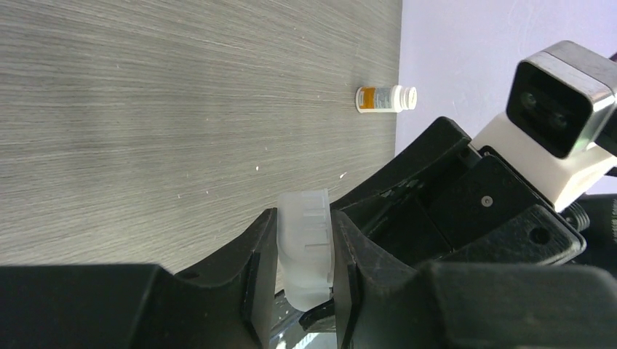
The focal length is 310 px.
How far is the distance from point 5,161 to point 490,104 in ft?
2.698

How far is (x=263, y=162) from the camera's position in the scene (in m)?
0.413

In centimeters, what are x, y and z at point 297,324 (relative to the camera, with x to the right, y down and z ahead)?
(-1.8, 24.3, 51.0)

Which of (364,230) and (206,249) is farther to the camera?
(206,249)

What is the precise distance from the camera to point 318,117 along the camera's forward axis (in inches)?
20.06

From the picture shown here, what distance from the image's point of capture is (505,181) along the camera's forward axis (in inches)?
6.33

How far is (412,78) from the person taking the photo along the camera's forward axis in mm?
806

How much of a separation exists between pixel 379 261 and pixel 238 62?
332 mm

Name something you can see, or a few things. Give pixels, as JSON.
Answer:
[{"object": "clear box", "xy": [305, 247]}]

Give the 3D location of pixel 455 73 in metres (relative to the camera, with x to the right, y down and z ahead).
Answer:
(0.353, -0.246, 0.753)

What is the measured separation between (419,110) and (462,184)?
26.85 inches

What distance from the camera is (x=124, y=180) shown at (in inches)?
10.60

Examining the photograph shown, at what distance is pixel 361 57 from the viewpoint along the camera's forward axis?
0.614 metres

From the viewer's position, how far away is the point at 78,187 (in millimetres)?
241

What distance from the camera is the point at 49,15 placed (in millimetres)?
217

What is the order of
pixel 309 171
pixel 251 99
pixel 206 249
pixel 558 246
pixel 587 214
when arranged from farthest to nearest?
1. pixel 309 171
2. pixel 251 99
3. pixel 206 249
4. pixel 587 214
5. pixel 558 246

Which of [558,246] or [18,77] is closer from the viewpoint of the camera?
[558,246]

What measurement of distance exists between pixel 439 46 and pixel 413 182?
71.3 centimetres
